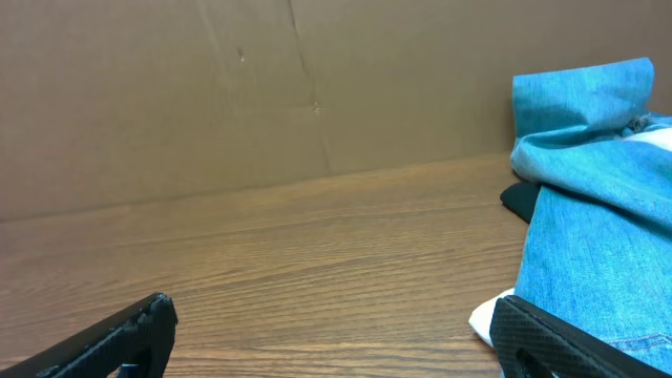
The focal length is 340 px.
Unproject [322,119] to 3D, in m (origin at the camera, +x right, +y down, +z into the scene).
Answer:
(-0.018, -0.119, 0.595)

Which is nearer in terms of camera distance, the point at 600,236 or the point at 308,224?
the point at 600,236

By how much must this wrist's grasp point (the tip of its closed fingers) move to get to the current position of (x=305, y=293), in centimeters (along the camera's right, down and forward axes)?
(-3.1, 8.2, 28.0)

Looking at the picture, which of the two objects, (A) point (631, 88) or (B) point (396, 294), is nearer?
(B) point (396, 294)

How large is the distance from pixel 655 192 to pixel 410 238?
24.5 centimetres

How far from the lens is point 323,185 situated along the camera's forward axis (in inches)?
24.26

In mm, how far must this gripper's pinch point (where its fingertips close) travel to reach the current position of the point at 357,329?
243

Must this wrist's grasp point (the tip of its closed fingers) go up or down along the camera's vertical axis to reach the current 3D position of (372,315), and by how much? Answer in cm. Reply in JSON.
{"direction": "down", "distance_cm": 8.8}

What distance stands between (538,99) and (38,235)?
940 mm

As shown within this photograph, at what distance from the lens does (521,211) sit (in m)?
0.417

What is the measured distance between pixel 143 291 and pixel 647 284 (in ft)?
1.720

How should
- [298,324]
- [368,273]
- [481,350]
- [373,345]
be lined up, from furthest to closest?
[368,273] > [298,324] > [373,345] > [481,350]

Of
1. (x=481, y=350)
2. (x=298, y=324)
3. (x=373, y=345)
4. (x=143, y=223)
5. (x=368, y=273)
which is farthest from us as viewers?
(x=143, y=223)

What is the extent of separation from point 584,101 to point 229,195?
595 mm

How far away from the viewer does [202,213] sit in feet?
2.020

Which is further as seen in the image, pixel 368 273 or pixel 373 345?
pixel 368 273

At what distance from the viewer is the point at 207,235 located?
1.766 feet

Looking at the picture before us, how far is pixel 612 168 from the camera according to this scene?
0.380 m

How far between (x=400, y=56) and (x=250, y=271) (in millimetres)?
392

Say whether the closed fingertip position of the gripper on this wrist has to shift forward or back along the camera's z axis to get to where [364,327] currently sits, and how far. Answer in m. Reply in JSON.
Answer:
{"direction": "forward", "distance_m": 0.222}

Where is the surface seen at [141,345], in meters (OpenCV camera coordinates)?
(-0.045, 0.037, 0.079)

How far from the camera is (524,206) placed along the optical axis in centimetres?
41.9

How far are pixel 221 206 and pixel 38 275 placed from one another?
29.4cm

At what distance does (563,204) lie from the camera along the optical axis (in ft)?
1.249

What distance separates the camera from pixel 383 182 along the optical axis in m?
0.579

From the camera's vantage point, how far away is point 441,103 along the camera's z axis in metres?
0.561

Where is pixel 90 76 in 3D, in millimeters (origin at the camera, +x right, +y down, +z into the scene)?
(-435, -200, 605)
